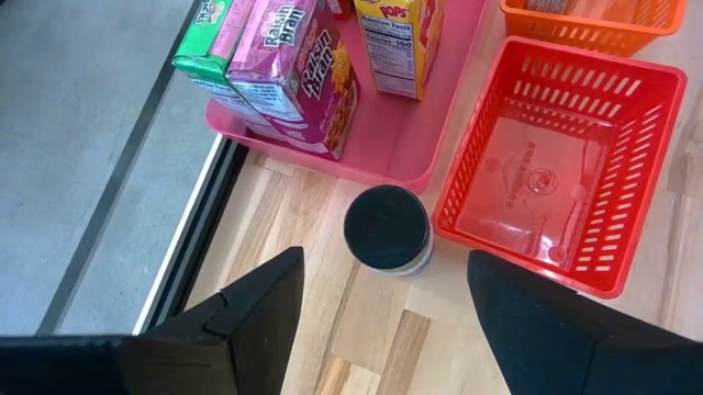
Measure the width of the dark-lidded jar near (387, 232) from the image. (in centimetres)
approximately 4.6 centimetres

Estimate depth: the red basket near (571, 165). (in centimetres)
approximately 27.3 centimetres

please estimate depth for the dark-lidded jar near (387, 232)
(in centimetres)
approximately 18.3 centimetres

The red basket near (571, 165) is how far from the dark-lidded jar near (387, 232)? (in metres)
approximately 0.182 metres

